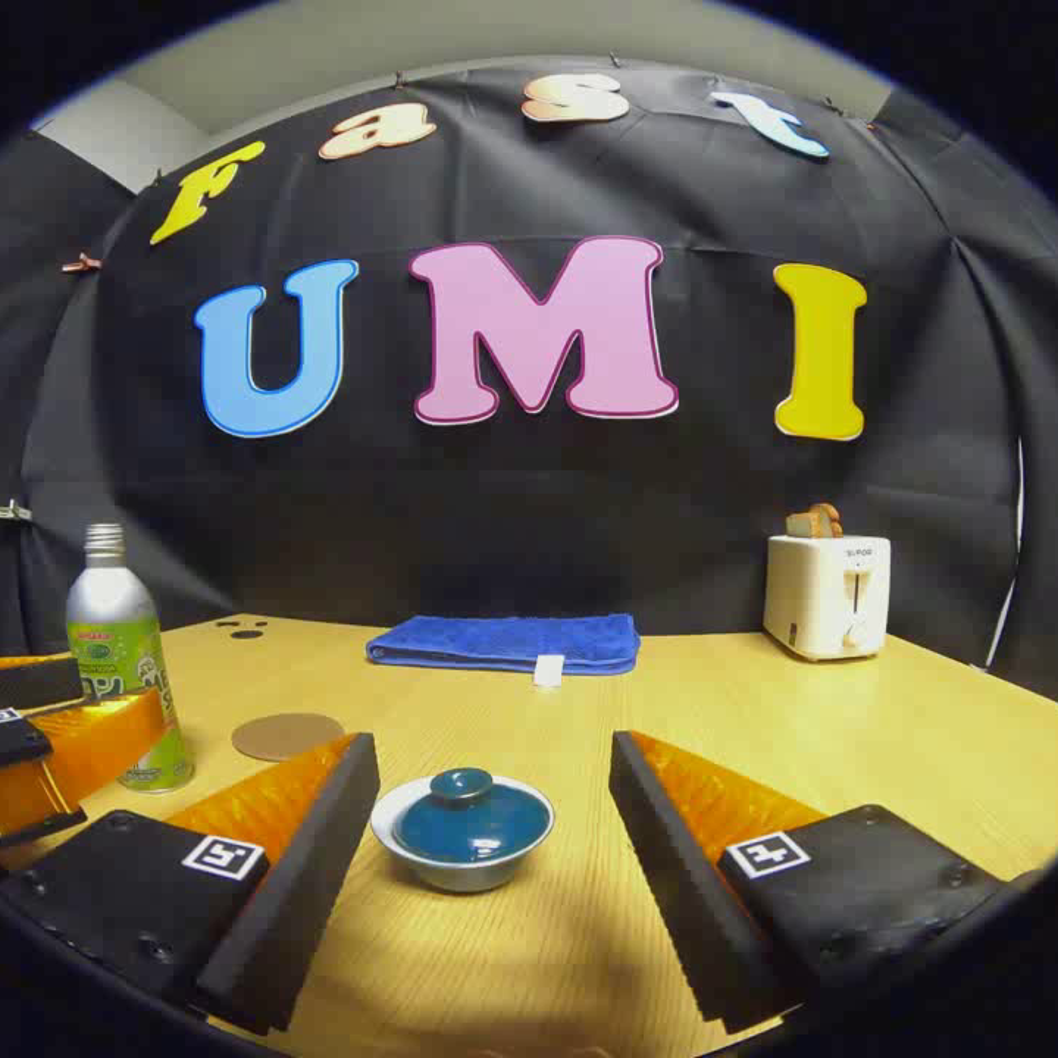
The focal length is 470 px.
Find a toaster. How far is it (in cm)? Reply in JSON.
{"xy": [826, 595], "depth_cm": 45.8}
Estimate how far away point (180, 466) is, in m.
0.77
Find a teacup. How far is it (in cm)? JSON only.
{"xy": [462, 833], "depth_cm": 15.3}
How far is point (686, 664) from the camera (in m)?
0.55
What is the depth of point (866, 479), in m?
0.56
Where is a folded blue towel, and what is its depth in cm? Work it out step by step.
Pixel: (507, 644)
Edge pixels: (366, 651), (638, 649)
Apparent size = sqrt((638 - 366)^2 + (651 - 649)^2) = 272 px
Actual size ≈ 36.6 cm
Distance = focal length * actual size / apparent size = 470 * 36.6 / 272 = 63.2 cm
